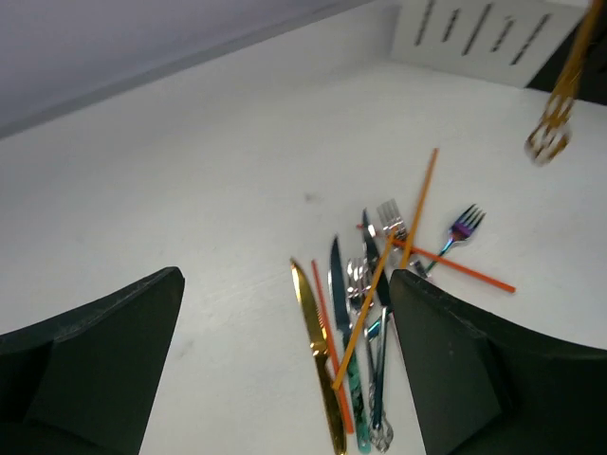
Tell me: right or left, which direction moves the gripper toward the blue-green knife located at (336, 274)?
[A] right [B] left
A
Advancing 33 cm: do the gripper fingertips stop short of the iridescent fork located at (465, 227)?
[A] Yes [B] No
B
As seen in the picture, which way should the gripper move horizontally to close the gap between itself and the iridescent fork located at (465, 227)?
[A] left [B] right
B
